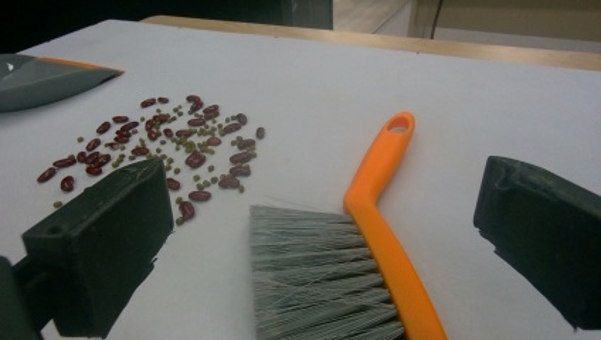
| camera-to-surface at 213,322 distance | 6.1 inches |
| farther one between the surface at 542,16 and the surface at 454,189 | the surface at 542,16 |
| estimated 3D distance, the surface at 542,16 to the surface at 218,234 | 56.7 inches |
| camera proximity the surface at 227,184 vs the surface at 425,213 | the surface at 425,213 |
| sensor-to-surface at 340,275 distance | 6.0 inches |
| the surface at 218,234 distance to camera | 7.7 inches |
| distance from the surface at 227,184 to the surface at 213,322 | 3.8 inches |
